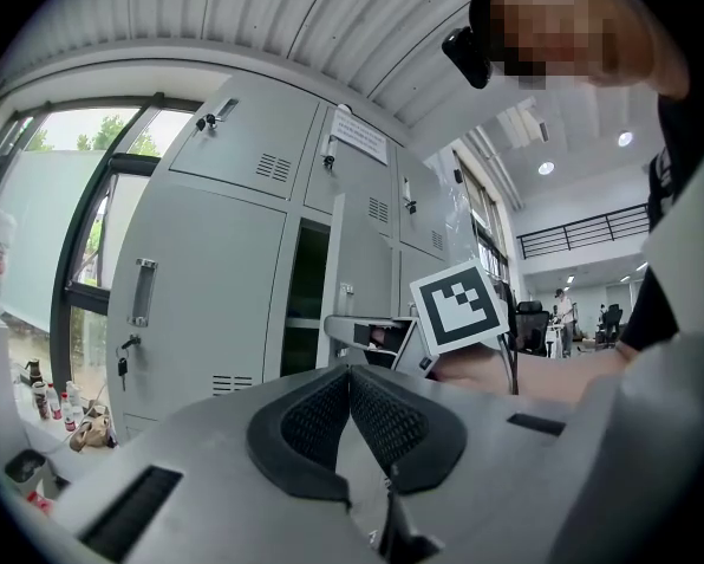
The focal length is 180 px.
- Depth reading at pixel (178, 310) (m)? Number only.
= 0.211
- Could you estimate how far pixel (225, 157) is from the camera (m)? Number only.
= 0.268
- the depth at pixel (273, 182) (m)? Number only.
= 0.322
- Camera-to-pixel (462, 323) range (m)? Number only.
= 0.124
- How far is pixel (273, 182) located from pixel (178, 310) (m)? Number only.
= 0.298
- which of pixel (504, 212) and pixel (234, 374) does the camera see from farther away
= pixel (504, 212)
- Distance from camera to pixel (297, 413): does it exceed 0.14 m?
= No
